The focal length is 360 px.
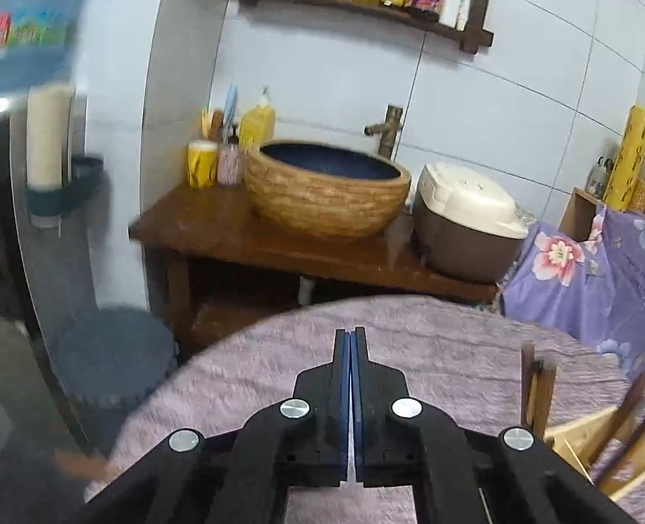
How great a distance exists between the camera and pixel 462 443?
0.209 feet

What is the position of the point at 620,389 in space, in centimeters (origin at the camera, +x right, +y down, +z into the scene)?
(48.1, 21.8, 40.2)

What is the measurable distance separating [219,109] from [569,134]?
1.130 meters

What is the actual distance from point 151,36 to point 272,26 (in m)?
0.438

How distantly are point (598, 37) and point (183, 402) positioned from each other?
1.472 metres

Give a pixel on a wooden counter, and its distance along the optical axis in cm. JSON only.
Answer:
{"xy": [255, 241], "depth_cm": 67.4}

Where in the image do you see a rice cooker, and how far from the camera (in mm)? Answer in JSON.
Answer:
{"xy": [464, 217], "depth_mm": 587}

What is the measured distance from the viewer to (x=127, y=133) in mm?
608

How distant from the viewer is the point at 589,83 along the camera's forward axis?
840 millimetres

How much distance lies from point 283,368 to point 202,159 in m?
0.652

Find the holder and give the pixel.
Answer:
(606, 455)

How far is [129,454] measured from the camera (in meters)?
0.253

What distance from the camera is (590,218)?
0.950 metres

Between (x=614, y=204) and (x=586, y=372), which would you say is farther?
(x=614, y=204)

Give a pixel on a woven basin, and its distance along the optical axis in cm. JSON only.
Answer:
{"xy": [326, 190], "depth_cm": 62.2}

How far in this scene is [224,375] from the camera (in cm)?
36.9

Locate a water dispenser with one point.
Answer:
(24, 2)

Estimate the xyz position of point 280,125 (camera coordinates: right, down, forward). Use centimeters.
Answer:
(-12.6, -39.5, 97.9)

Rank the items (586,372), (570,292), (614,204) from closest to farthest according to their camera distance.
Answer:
(586,372)
(570,292)
(614,204)

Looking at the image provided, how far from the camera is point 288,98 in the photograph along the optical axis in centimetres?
94.2

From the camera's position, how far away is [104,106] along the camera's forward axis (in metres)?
0.579

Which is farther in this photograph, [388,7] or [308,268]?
[388,7]
